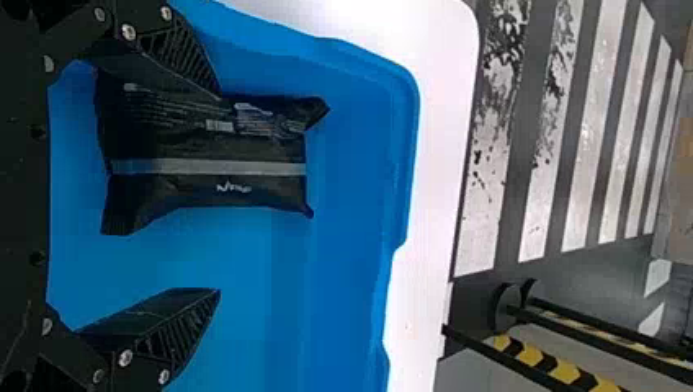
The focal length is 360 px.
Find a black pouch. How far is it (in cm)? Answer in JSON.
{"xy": [198, 152], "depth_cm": 19.0}
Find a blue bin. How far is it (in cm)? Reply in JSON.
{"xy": [296, 268], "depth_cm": 28.0}
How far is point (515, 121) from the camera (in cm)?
200.2
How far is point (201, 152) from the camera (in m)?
0.191
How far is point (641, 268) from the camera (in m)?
4.723
